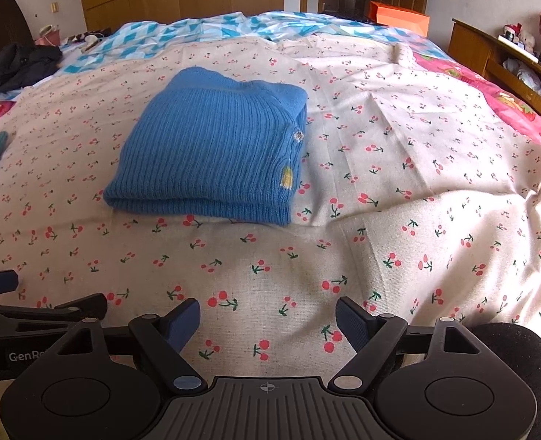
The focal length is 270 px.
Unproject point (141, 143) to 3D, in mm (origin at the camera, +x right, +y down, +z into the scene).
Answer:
(-112, -68, 214)

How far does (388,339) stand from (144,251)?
0.19 metres

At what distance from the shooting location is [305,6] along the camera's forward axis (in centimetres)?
212.0

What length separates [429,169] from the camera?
0.778 ft

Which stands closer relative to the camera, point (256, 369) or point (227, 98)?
point (256, 369)

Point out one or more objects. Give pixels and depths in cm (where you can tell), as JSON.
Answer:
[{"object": "wooden shelf", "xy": [471, 48]}, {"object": "blue-white patterned sheet", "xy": [209, 26], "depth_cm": 65.1}, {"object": "orange box", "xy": [400, 17], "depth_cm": 83.2}]

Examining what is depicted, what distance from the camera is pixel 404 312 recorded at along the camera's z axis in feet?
0.53

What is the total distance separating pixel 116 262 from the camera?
0.624ft

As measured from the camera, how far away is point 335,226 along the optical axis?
218 mm

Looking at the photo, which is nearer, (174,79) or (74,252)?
(74,252)

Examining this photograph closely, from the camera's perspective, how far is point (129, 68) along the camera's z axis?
0.52m

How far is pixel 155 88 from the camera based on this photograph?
0.39 m

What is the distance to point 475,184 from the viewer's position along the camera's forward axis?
247mm

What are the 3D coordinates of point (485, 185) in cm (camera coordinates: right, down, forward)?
(25.3, -4.5, 24.9)

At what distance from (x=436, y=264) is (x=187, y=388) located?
0.20 meters

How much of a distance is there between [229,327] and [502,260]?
0.23m

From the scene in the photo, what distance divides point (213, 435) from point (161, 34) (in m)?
1.05

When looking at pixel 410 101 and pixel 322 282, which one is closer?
pixel 322 282
